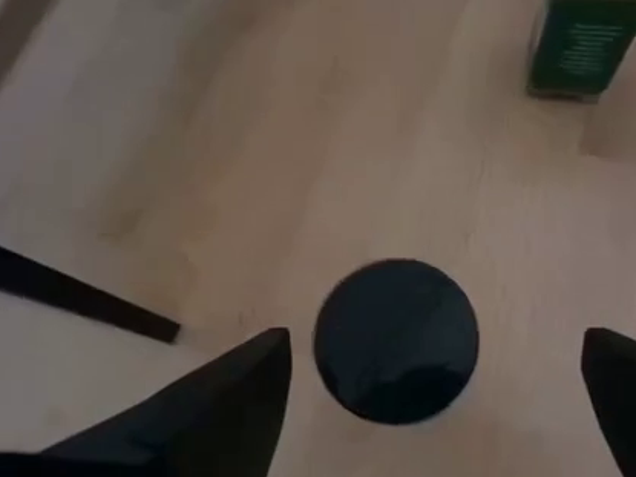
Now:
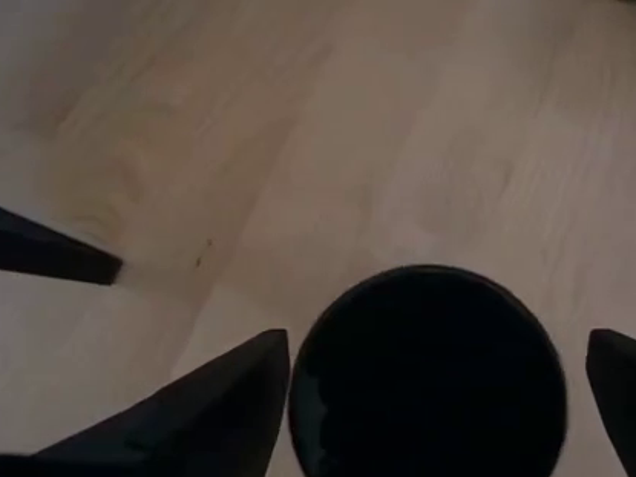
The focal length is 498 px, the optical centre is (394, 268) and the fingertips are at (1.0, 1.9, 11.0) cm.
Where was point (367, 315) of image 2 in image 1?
[358, 299]
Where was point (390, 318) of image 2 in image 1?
[372, 299]
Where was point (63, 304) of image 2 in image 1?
[136, 361]
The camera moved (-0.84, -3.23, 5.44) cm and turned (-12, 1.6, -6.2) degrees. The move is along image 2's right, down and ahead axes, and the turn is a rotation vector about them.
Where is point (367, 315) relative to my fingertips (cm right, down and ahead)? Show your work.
In image 1: (358, 299)
Lens distortion: small
With the camera's turn undone = (358, 299) rotated by (12, -1.6, 6.2) degrees = (346, 189)
Parallax in y = 189 - 315 = -126 px
Pixels from centre = 189 - 268 = -79 px
Depth = (focal length · move down - pixels from centre · move ahead) / parallax = (498 · (-3.23) - (-79) · 5.44) / (-126) = (-1608.54 - (-429.76)) / (-126) = -1178.78 / (-126) = 9.4 cm
Right of the camera = (x - centre x) · depth / focal length = (367 - 394) · 9.4 / 498 = -0.5 cm
Down from the camera = (y - centre y) · depth / focal length = (315 - 268) · 9.4 / 498 = 0.9 cm
Offset = (right, down, depth) - fingertips = (-0.5, 0.9, 9.4) - (1.0, 1.9, 11.0) = (-1.5, -1.0, -1.6) cm
Between the fingers? maybe
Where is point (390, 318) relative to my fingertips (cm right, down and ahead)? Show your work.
In image 1: (372, 299)
Lens distortion: small
With the camera's turn undone = (372, 299) rotated by (12, -1.6, 6.2) degrees = (360, 191)
Parallax in y = 191 - 318 = -127 px
Pixels from centre = 191 - 268 = -77 px
Depth = (focal length · move down - pixels from centre · move ahead) / parallax = (498 · (-3.23) - (-77) · 5.44) / (-127) = (-1608.54 - (-418.88)) / (-127) = -1189.66 / (-127) = 9.4 cm
Right of the camera = (x - centre x) · depth / focal length = (390 - 394) · 9.4 / 498 = -0.1 cm
Down from the camera = (y - centre y) · depth / focal length = (318 - 268) · 9.4 / 498 = 0.9 cm
Offset = (right, down, depth) - fingertips = (-0.1, 0.9, 9.4) - (1.0, 1.9, 11.0) = (-1.1, -1.0, -1.6) cm
Between the fingers? maybe
